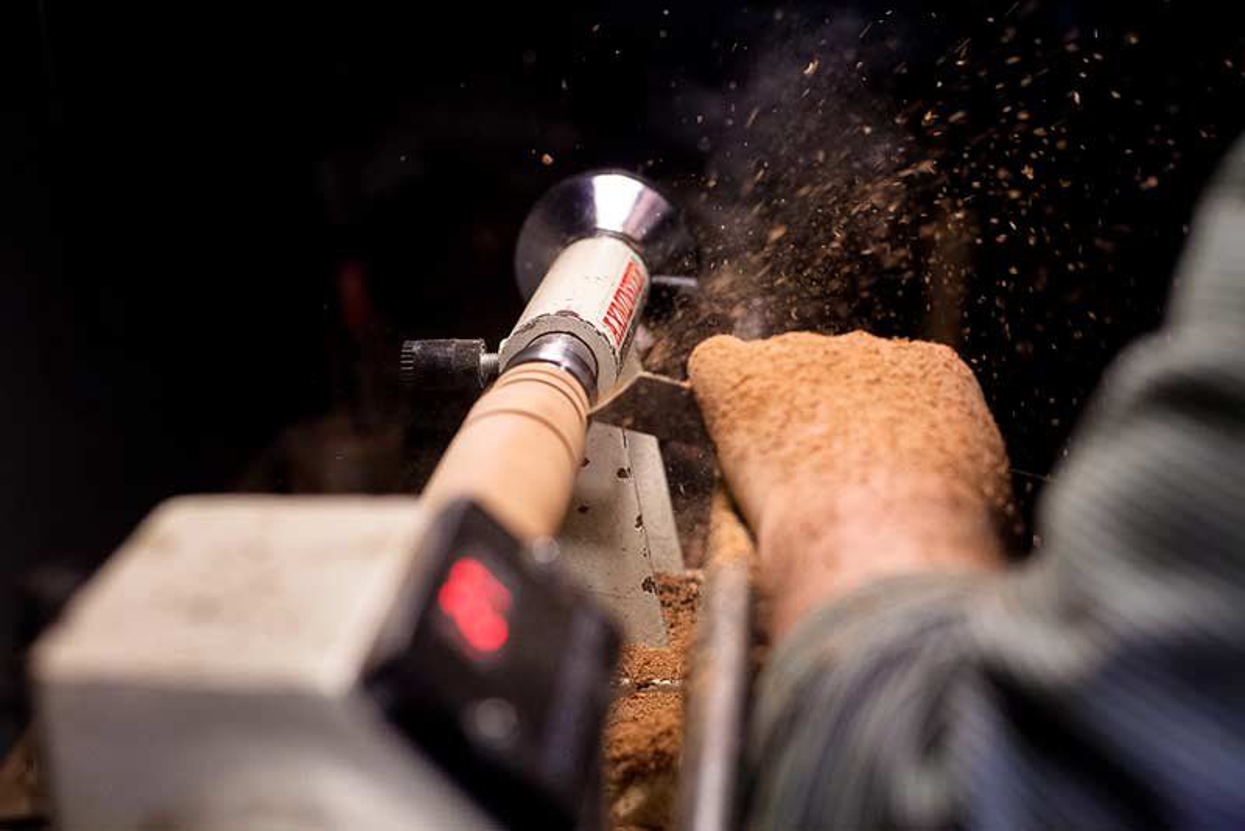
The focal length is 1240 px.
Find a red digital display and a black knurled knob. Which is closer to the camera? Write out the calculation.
Red digital display: at (476, 604), depth: about 28.3 cm
Black knurled knob: at (445, 364), depth: about 57.6 cm
Depths: 28.3 < 57.6
Answer: red digital display
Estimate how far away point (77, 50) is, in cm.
58.5
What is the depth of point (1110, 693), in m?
0.247
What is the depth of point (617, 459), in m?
0.652
